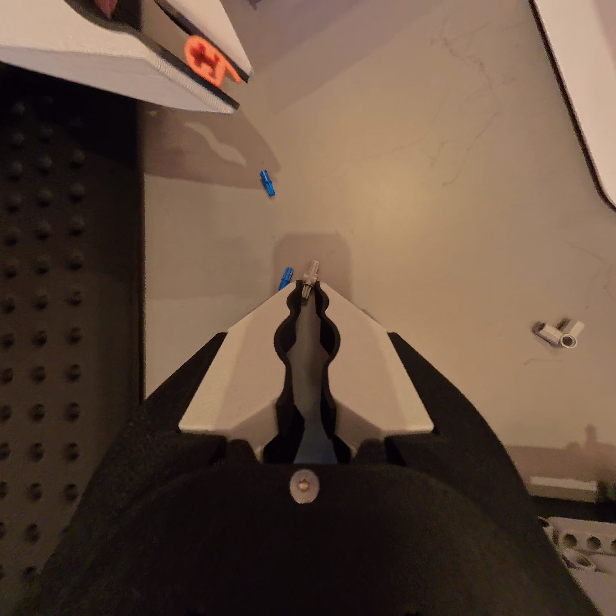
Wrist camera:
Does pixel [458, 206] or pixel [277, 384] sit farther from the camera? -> pixel [458, 206]
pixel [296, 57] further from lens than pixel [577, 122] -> Yes.
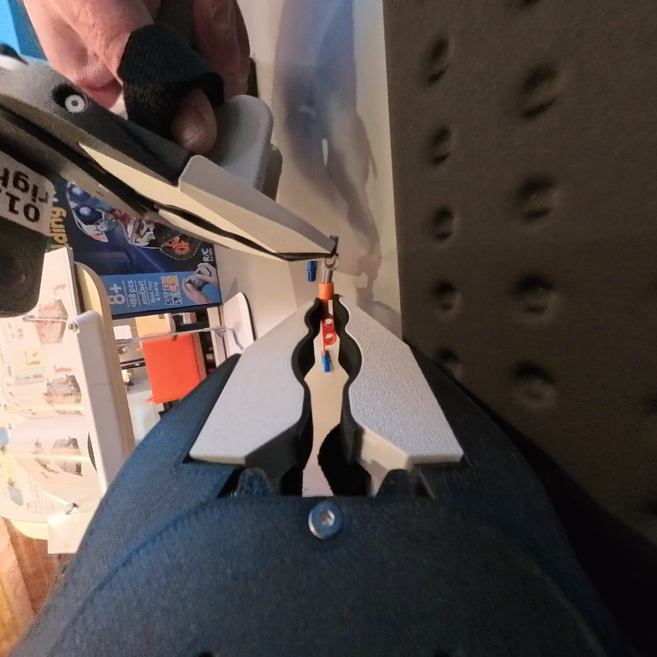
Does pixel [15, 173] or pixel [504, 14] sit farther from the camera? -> pixel [15, 173]
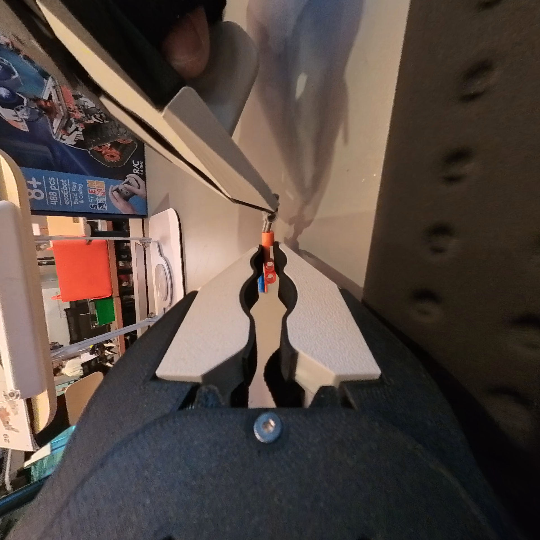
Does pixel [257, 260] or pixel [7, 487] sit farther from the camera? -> pixel [7, 487]
